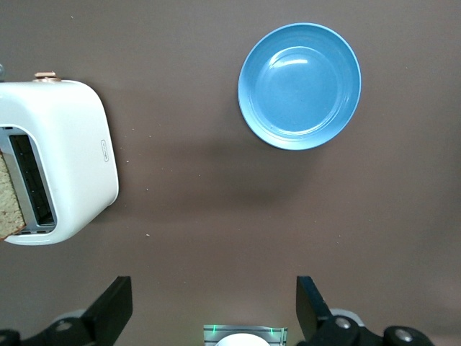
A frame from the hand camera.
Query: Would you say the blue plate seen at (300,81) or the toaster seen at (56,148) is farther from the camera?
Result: The blue plate
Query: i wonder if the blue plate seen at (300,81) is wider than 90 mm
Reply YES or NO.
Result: YES
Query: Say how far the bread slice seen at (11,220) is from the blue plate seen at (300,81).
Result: 0.472 m
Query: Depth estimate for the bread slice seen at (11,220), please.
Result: 0.369 m
